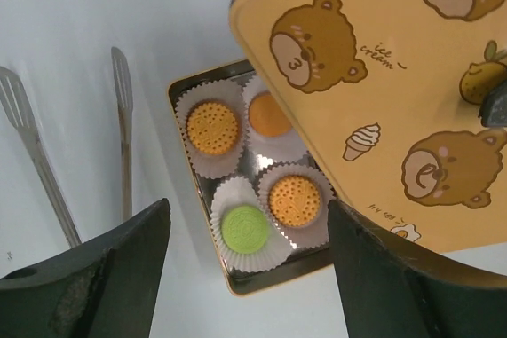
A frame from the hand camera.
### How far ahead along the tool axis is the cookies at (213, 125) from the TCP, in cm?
15.4 centimetres forward.

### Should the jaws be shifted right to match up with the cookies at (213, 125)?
no

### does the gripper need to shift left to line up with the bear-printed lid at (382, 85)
no

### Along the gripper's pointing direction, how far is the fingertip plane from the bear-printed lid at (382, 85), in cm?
4.2 centimetres.

